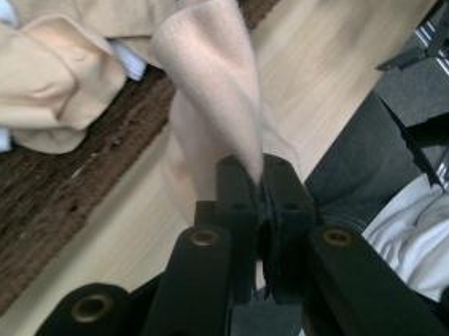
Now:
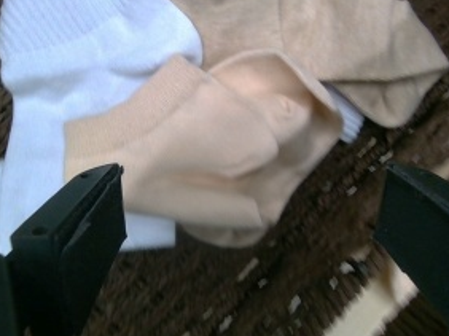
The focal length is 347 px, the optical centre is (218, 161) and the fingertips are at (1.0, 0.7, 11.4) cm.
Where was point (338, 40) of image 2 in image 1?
[115, 10]
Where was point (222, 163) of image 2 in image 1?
[31, 88]
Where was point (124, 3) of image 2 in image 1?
out of view
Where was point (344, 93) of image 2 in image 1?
[127, 46]
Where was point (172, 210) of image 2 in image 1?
out of view
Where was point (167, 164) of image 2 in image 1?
out of view
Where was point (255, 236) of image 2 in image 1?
[73, 143]
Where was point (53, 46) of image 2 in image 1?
out of view
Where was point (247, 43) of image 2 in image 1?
[49, 12]
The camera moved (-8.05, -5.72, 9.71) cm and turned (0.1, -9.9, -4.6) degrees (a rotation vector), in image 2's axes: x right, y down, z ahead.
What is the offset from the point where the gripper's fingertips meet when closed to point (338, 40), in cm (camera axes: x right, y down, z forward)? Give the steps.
In image 1: (115, 10)
Lens distortion: small
Corrected for the turn = (115, 10) rotated by (-0.1, 9.9, 4.6) degrees = (189, 10)
Shift in x = 189 − 338 = -149 px
Pixels from centre = 189 − 218 = -29 px
Depth = (focal length × move right − pixels from centre × move ahead) ÷ shift = (347 × (-8.05) − (-29) × 9.71) ÷ (-149) = (-2793.35 − (-281.59)) ÷ (-149) = -2511.76 ÷ (-149) = 16.9 cm
Right of the camera = (x − centre x) × depth ÷ focal length = (338 − 218) × 16.9 ÷ 347 = 5.8 cm
Down from the camera = (y − centre y) × depth ÷ focal length = (40 − 161) × 16.9 ÷ 347 = -5.9 cm
From the fingertips = (right, down, depth) − fingertips = (5.8, -5.9, 16.9) − (1.0, 0.7, 11.4) = (4.8, -6.6, 5.5) cm
Between the fingers? no
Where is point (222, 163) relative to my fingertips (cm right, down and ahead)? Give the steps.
In image 1: (31, 88)
Lens distortion: small
Corrected for the turn = (31, 88) rotated by (-0.1, 9.9, 4.6) degrees = (108, 82)
Shift in x = 108 − 222 = -114 px
Pixels from centre = 108 − 218 = -110 px
Depth = (focal length × move right − pixels from centre × move ahead) ÷ shift = (347 × (-8.05) − (-110) × 9.71) ÷ (-114) = (-2793.35 − (-1068.1)) ÷ (-114) = -1725.25 ÷ (-114) = 15.1 cm
Right of the camera = (x − centre x) × depth ÷ focal length = (222 − 218) × 15.1 ÷ 347 = 0.2 cm
Down from the camera = (y − centre y) × depth ÷ focal length = (163 − 161) × 15.1 ÷ 347 = 0.1 cm
From the fingertips = (right, down, depth) − fingertips = (0.2, 0.1, 15.1) − (1.0, 0.7, 11.4) = (-0.8, -0.6, 3.7) cm
Between the fingers? no
